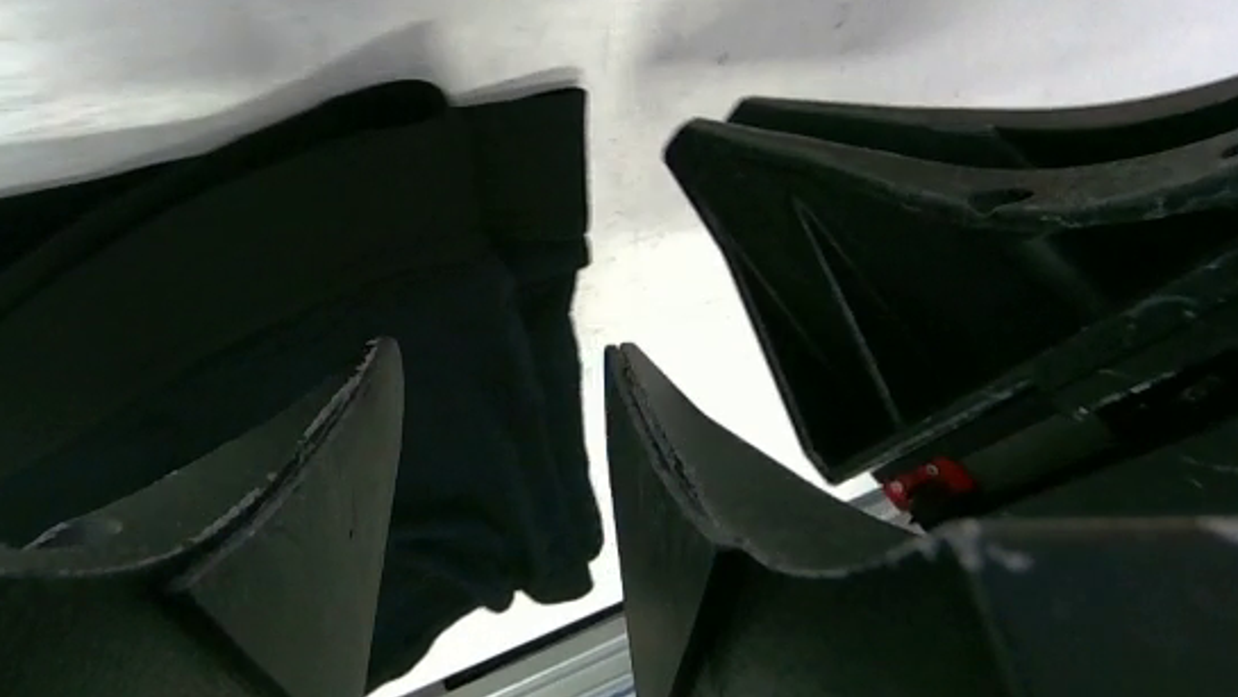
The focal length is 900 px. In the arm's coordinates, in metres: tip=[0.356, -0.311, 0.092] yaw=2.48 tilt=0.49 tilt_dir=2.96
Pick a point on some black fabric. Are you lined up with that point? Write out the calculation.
Black fabric: pixel (432, 219)
Going straight down, the gripper lands at: (390, 163)
Error right in the image ≈ 0.008 m
Error up in the image ≈ -0.018 m
Image right, in the arm's axes = (cos(yaw), sin(yaw)) = (cos(2.48), sin(2.48)) = (-0.789, 0.614)
Image up, in the arm's axes = (-sin(yaw), cos(yaw)) = (-0.614, -0.789)
Move = error right × image right + error up × image up = 0.008 × (-0.789, 0.614) + (-0.018) × (-0.614, -0.789) = (0.005, 0.019) m
Goal = tip + move = (0.356, -0.311) + (0.005, 0.019) = (0.361, -0.292) m
Distance to move = √(0.005² + 0.019²) = 0.01965 m
Lined up (within 0.02 m)? 0.01965 < 0.02, so yes
